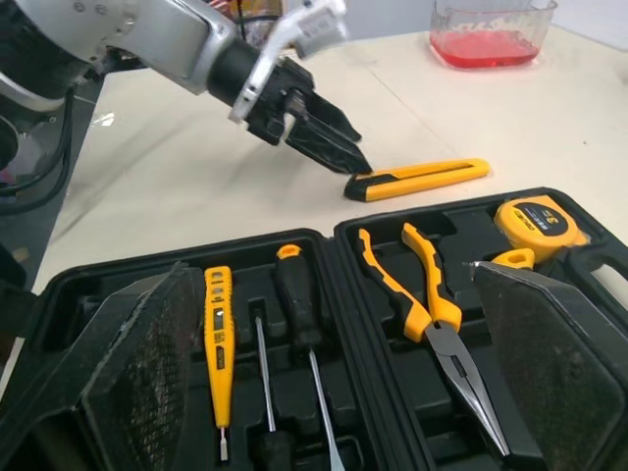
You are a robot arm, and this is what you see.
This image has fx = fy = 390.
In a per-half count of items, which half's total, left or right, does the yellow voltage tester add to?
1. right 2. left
1
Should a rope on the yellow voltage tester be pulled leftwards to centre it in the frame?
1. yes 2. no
1
